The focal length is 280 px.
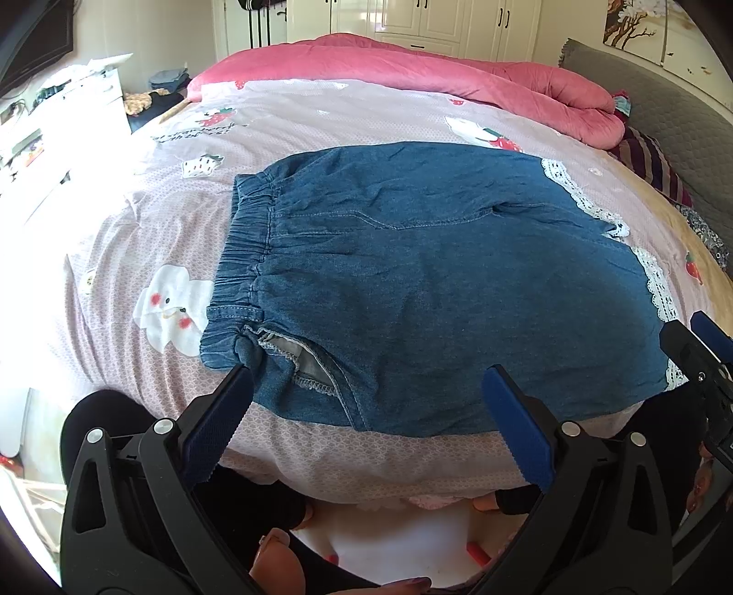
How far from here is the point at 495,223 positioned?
250mm

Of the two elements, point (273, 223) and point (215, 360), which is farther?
point (273, 223)

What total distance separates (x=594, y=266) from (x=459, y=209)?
164 mm

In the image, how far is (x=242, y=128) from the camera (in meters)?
0.403

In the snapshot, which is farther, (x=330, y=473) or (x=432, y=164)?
(x=432, y=164)

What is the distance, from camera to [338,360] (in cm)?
14.8

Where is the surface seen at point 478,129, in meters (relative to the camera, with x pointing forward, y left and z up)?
(0.446, -0.215, 0.312)

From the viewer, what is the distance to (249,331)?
0.524ft

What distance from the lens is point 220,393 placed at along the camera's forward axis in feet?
0.272

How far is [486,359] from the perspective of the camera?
6.53 inches

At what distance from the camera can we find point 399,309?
182 mm

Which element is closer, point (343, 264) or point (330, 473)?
point (330, 473)

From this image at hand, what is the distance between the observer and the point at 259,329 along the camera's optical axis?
0.160 metres

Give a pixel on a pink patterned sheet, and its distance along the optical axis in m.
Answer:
[321,119], 0.424 m

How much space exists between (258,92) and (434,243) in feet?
2.212

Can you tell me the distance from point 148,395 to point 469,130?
0.598 metres

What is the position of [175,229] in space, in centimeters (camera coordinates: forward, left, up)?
(23.2, 19.3, 6.3)

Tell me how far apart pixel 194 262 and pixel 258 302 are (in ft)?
0.319
